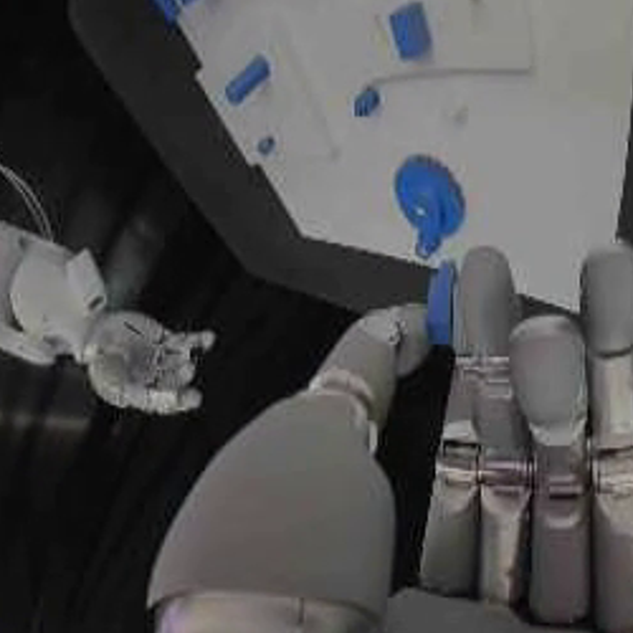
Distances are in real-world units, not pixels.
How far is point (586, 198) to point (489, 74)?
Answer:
85 mm
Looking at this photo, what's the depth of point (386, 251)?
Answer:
380 mm
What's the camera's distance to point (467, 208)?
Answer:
250 mm
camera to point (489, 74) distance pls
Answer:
164 mm
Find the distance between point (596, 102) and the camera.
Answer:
128 mm
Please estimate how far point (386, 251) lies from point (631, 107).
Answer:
275 mm
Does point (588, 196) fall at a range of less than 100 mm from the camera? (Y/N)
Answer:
N
